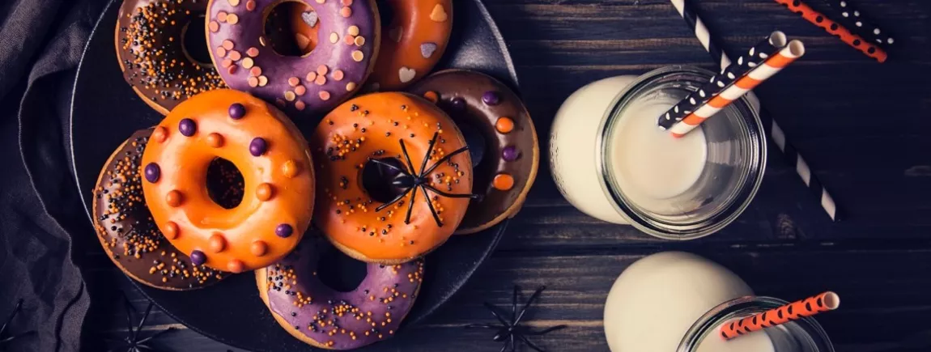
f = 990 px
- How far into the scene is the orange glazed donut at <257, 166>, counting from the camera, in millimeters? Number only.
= 488
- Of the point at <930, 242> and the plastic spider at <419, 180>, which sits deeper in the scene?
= point at <930, 242>
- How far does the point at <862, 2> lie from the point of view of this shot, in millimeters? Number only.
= 586
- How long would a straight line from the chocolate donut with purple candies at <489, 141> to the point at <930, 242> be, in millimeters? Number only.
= 276
